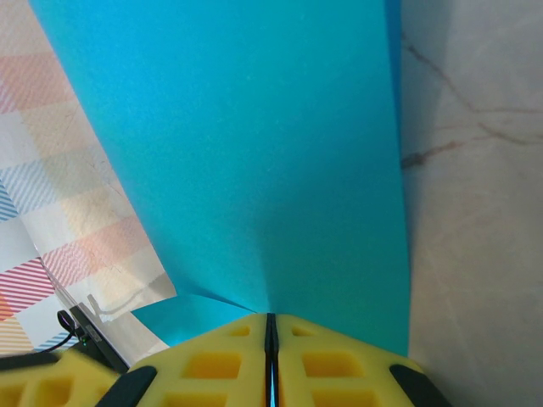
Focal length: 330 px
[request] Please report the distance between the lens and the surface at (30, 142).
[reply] I'd say 9.5 in.
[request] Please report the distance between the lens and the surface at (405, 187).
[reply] I'd say 2.0 in.
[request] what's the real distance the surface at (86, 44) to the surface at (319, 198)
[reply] Roughly 3.5 in.
